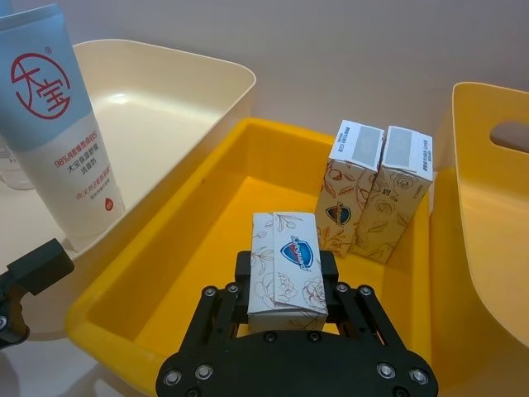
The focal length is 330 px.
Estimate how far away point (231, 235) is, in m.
0.30
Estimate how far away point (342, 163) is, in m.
0.23
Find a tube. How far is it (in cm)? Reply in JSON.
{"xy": [48, 124], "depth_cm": 19.8}
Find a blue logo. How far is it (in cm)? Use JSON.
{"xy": [296, 251], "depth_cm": 15.9}
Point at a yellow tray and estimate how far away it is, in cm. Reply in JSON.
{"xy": [129, 320], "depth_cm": 20.5}
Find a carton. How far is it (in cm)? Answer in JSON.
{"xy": [353, 160], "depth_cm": 22.7}
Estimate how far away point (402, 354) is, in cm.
11.4
